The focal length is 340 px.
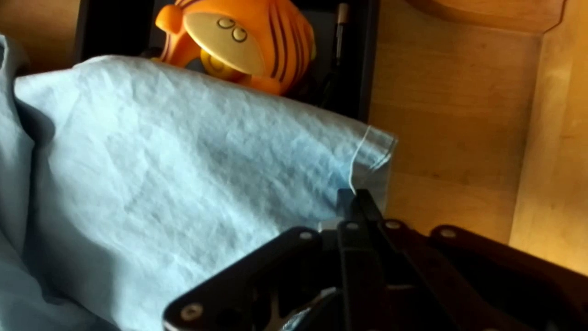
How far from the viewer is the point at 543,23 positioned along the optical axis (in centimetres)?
21.9

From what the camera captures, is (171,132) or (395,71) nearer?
(171,132)

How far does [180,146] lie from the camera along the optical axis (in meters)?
0.158

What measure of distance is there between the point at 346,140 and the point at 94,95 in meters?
0.121

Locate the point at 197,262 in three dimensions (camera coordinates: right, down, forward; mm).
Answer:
(-50, 48, 171)

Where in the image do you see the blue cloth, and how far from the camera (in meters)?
(183,175), 0.162 meters

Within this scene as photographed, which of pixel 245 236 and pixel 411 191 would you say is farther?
pixel 411 191

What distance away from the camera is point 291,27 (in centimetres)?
17.6

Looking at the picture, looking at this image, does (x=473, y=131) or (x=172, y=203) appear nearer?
(x=172, y=203)

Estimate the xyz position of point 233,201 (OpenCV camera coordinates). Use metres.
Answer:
(-0.030, 0.016, 0.160)

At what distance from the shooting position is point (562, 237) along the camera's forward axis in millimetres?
185

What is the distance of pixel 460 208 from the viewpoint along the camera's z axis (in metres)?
0.230

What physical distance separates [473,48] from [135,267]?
25.2 centimetres

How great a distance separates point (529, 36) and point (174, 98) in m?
0.233

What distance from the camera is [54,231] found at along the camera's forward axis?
188 mm

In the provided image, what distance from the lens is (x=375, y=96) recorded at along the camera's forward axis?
0.765 ft

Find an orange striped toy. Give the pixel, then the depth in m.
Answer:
(285, 41), 0.173 m

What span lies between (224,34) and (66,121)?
9.3 cm

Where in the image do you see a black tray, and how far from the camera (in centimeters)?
[371,50], 18.3 centimeters

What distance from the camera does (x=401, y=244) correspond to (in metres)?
0.112
